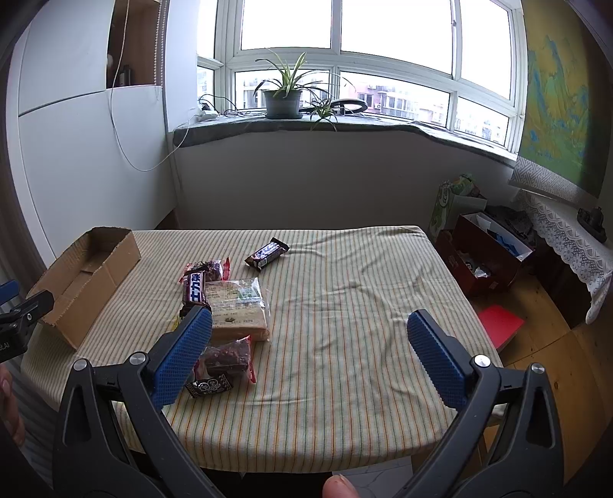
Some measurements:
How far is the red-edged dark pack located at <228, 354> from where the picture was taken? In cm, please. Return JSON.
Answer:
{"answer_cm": 22.3}
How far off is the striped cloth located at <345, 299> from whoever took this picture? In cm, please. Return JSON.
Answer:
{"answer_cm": 33.9}
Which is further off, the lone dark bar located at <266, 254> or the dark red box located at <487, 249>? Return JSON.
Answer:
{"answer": "dark red box"}
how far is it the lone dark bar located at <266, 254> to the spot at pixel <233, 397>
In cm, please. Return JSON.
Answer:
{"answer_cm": 23.9}
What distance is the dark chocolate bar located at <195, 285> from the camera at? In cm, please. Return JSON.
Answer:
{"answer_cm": 27.3}
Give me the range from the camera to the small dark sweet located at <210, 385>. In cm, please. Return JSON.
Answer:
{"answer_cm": 19.9}
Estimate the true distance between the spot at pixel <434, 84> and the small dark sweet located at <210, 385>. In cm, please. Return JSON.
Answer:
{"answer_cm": 187.5}
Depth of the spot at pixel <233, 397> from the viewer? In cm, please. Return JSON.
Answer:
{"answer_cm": 20.6}
